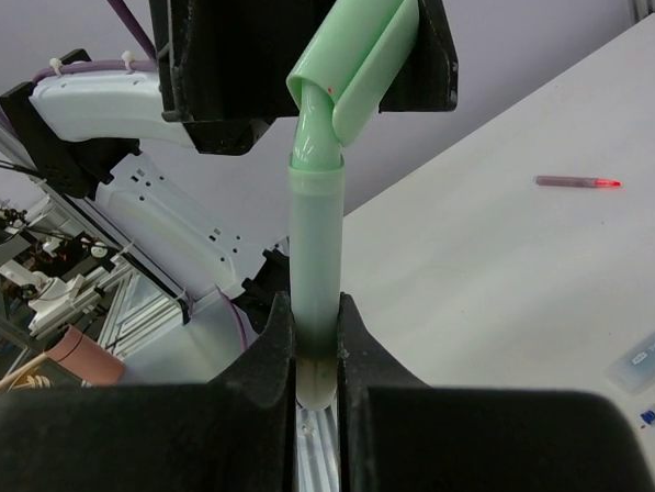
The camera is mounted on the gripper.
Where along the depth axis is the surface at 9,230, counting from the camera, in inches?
Somewhere near 29.5 in.
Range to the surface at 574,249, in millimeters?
Looks like 474 mm.
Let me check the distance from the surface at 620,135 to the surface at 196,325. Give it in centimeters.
They're about 74.1 cm apart.
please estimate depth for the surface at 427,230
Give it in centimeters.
Looks like 63.9 cm.
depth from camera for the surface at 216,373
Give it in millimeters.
Somewhere near 672 mm.
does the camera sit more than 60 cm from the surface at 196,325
yes
